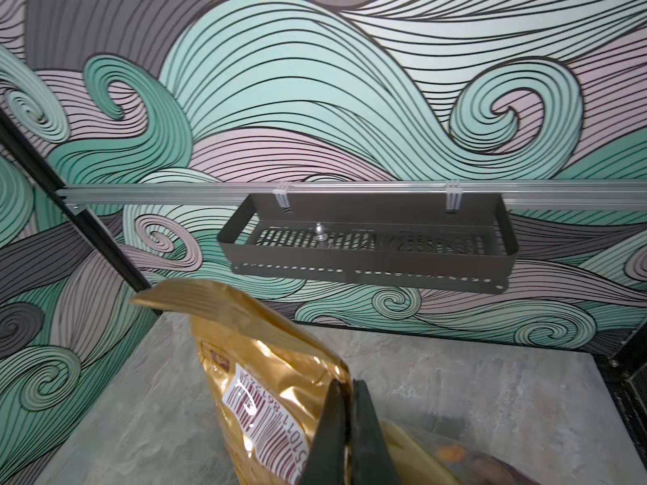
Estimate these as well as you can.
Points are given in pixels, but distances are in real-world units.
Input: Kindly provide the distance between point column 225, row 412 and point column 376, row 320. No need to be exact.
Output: 0.62 meters
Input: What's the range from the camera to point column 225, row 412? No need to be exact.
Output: 0.11 meters
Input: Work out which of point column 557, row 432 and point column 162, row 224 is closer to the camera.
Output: point column 557, row 432
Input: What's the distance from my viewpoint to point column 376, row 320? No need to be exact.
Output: 0.69 meters
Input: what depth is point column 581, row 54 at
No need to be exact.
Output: 0.28 meters
